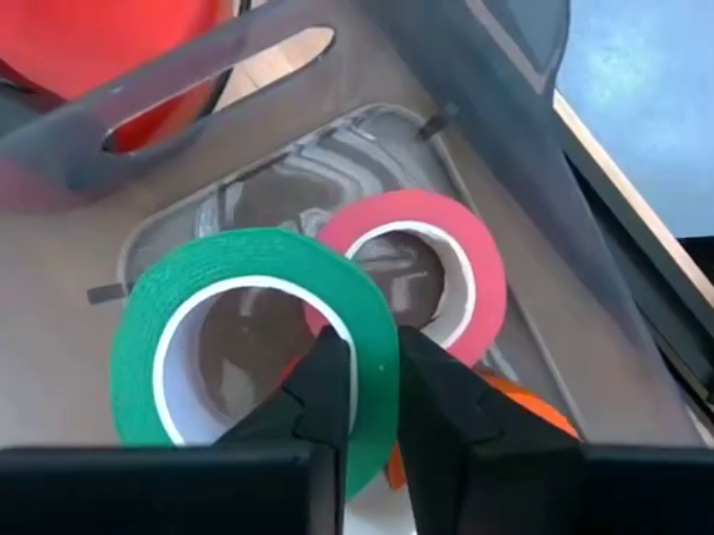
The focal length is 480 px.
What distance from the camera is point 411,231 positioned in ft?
0.497

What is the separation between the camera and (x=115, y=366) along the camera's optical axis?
0.100m

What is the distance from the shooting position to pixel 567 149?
0.161 metres

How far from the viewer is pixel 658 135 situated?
3.656 ft

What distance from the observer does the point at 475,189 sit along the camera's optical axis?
0.172 m

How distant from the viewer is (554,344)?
178 mm

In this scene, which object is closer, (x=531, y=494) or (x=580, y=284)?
(x=531, y=494)

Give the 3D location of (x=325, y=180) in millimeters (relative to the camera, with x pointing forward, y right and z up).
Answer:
(166, -11, 30)

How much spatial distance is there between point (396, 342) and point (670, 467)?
0.063 meters

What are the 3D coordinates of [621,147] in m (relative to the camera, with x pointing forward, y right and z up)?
(1.104, 0.584, 0.266)

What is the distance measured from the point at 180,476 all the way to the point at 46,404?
0.538ft

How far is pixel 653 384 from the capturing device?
174 mm

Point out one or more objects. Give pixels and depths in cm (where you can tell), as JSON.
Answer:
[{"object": "pink roll", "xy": [457, 268], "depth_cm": 15.1}, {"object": "green tape roll", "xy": [250, 354]}]

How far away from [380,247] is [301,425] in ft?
0.345

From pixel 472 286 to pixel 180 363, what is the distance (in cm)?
8.6

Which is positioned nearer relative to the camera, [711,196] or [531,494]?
[531,494]

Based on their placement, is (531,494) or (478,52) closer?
(531,494)

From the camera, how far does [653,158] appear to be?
1.115m
